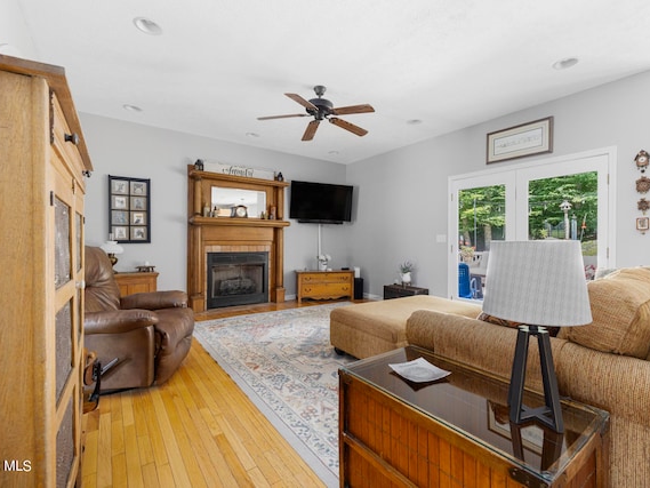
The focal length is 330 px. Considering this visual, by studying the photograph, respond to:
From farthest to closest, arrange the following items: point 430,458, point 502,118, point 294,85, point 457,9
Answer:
point 502,118 → point 294,85 → point 457,9 → point 430,458

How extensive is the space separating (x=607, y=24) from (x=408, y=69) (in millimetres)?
1509

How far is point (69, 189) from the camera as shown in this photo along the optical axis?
1.23 metres

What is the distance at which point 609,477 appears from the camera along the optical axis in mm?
1054

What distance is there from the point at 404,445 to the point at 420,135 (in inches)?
189

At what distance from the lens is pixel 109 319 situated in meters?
2.28

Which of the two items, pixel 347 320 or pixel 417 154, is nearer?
pixel 347 320

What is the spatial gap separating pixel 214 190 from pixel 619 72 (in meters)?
5.27

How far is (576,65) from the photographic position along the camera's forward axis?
2948 mm

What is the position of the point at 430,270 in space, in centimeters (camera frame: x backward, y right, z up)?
(-518, 170, -42)

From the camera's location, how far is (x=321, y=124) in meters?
4.58

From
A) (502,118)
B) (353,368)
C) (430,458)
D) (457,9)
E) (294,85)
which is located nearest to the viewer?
(430,458)

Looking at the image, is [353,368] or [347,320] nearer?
[353,368]

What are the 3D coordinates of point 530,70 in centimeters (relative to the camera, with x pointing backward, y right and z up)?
(-305, 197, 166)

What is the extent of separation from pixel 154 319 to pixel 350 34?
8.63 feet

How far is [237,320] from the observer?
14.9 feet

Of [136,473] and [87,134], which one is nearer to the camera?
[136,473]

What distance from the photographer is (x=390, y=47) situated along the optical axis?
9.07 ft

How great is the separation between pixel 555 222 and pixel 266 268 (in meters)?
4.33

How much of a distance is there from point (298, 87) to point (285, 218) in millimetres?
2903

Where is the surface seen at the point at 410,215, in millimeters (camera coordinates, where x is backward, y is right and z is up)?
(-5552, 1482, 491)

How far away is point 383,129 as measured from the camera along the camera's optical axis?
4.86 meters

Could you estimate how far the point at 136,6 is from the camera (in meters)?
2.37
